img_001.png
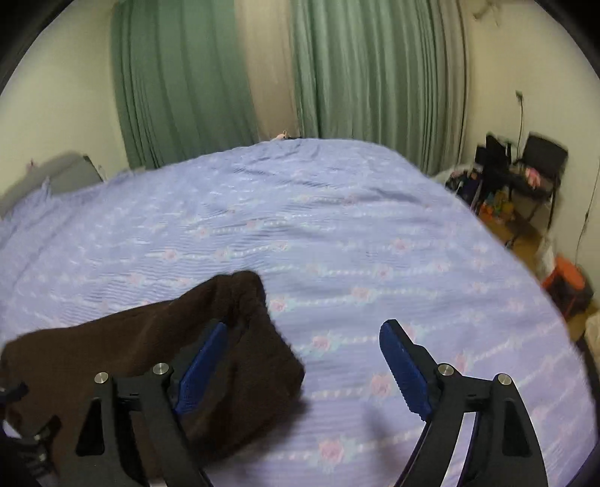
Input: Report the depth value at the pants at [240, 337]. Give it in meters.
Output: The pants at [240, 337] lies at roughly 0.19 m from the camera.
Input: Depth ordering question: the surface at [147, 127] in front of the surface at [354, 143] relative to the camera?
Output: No.
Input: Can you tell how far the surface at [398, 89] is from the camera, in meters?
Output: The surface at [398, 89] has a depth from the camera of 1.41 m.
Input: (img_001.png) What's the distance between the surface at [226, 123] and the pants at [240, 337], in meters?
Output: The 3D distance between the surface at [226, 123] and the pants at [240, 337] comes to 1.90 m.
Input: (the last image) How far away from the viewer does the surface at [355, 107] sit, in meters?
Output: Relative to the camera, the surface at [355, 107] sits at a depth of 1.50 m.
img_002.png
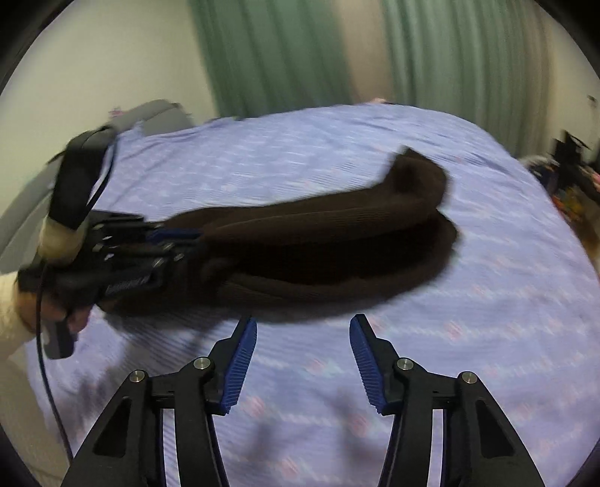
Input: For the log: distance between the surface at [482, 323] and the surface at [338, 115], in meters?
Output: The real-world distance between the surface at [482, 323] and the surface at [338, 115] is approximately 0.90 m.
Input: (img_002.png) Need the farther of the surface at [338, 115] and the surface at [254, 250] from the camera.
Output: Looking at the surface at [338, 115] and the surface at [254, 250], the one further back is the surface at [338, 115].
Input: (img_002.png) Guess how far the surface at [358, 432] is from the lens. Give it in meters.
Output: The camera is separated from the surface at [358, 432] by 0.14 m.
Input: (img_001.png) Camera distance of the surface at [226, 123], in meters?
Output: The camera sees the surface at [226, 123] at a depth of 1.58 m.
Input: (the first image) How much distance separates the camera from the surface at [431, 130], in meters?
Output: The surface at [431, 130] sits 1.60 m from the camera.
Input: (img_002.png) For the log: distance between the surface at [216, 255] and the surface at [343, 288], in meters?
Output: distance from the surface at [216, 255] to the surface at [343, 288] is roughly 0.13 m
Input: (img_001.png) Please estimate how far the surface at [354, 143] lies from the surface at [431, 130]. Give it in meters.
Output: The surface at [354, 143] and the surface at [431, 130] sit about 1.25 m from each other.
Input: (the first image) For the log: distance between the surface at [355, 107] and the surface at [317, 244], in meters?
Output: The Euclidean distance from the surface at [355, 107] to the surface at [317, 244] measures 1.70 m.
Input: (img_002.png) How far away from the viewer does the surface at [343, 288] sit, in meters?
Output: The surface at [343, 288] has a depth from the camera of 0.23 m.
